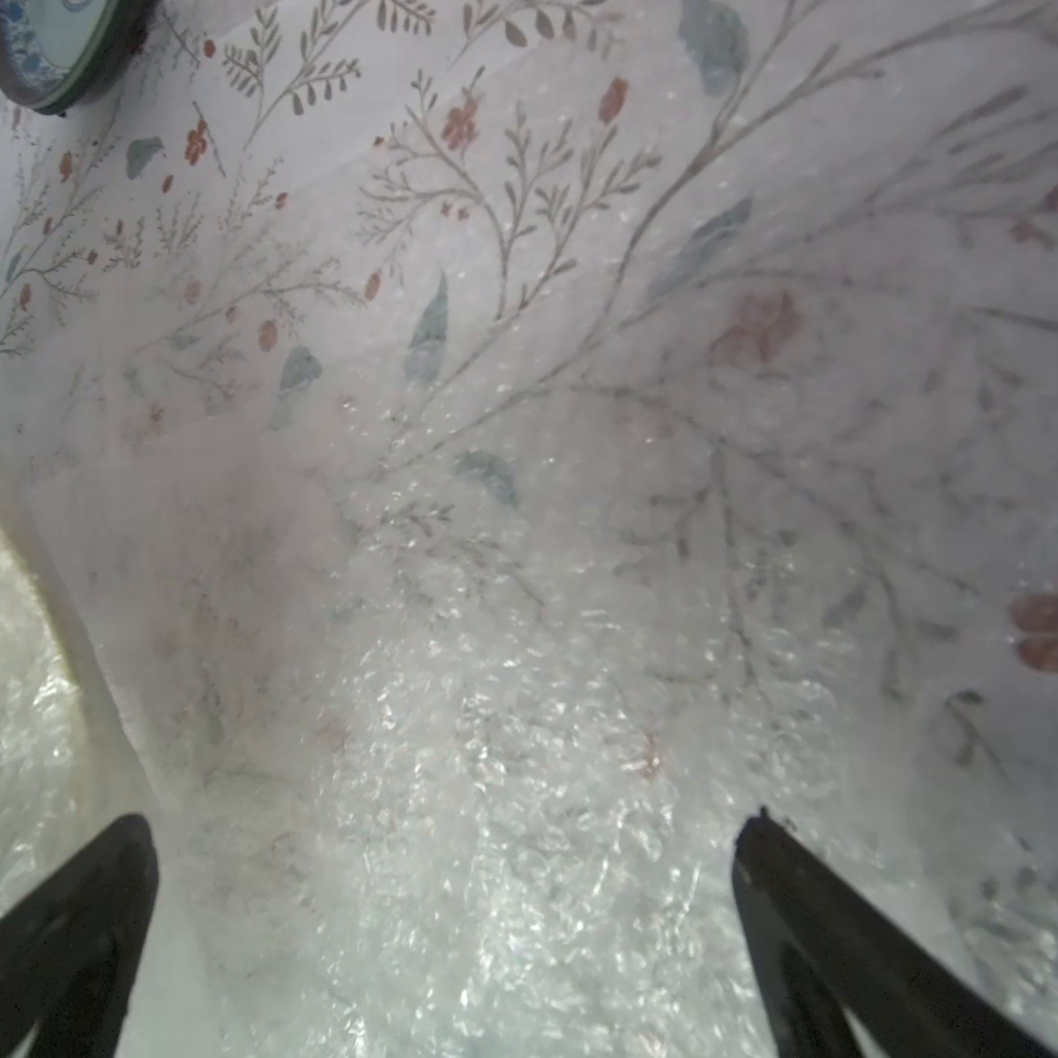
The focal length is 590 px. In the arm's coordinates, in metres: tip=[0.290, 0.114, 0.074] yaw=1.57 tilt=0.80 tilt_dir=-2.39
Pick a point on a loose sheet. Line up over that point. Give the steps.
Loose sheet: at (524, 732)
Spot straight below the gripper: (597, 759)
Gap right in the picture ≈ -0.020 m
Gap up in the picture ≈ 0.004 m
Picture right, in the arm's axes = (cos(yaw), sin(yaw)) = (cos(1.57), sin(1.57)) = (0.001, 1.000)
Picture up, in the arm's axes = (-sin(yaw), cos(yaw)) = (-1.000, 0.001)
Move = gap right × picture right + gap up × picture up = -0.020 × (0.001, 1.000) + 0.004 × (-1.000, 0.001) = (-0.004, -0.020) m
New position = tip + move = (0.290, 0.114) + (-0.004, -0.020) = (0.286, 0.094) m
Distance to move = √((-0.004)² + (-0.020)²) = 0.02040 m
Lined up before moving (within 0.02 m)? 0.02040 ≥ 0.02, so no
